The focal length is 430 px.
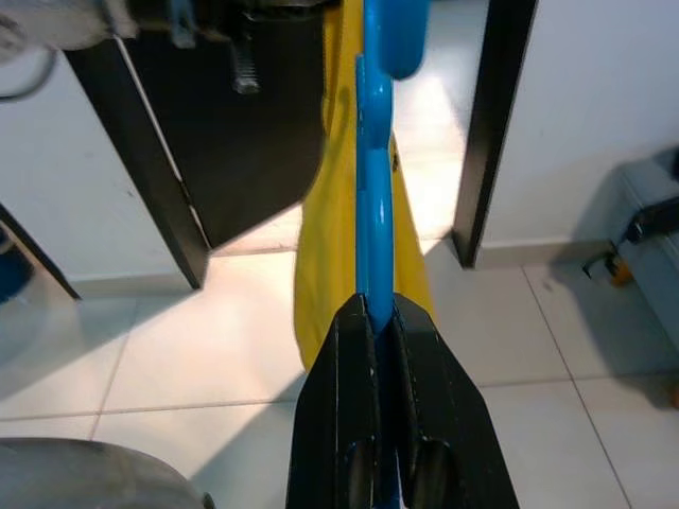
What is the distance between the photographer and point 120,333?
42.53 inches

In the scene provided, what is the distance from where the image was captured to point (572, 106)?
0.857 metres

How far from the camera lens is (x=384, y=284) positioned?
0.087 metres

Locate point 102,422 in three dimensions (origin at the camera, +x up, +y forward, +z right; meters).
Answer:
(-0.378, 0.911, -0.512)

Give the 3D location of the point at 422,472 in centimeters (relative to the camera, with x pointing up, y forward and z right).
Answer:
(-3.5, 6.6, 1.3)

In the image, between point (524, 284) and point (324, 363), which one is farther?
point (524, 284)

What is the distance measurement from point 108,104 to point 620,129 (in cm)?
103.6

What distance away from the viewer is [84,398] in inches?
37.51

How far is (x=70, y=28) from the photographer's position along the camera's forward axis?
23.4 centimetres

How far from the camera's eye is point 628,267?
91.2 centimetres

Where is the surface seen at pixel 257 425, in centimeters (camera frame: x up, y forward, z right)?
(-37.6, 89.4, -17.4)

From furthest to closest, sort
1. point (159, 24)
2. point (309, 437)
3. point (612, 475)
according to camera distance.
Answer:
point (612, 475) → point (159, 24) → point (309, 437)

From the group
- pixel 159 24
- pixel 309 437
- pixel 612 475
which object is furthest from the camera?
pixel 612 475

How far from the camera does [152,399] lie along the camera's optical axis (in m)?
0.942

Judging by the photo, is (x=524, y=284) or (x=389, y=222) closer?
(x=389, y=222)

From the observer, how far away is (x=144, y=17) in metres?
0.242

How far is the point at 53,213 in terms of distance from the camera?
0.963m

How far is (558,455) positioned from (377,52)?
38.14 inches

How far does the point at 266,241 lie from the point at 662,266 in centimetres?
95.7

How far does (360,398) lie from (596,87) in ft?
3.204

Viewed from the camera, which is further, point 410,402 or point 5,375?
point 5,375

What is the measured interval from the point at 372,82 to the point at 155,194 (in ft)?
3.196

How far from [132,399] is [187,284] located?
0.314 meters
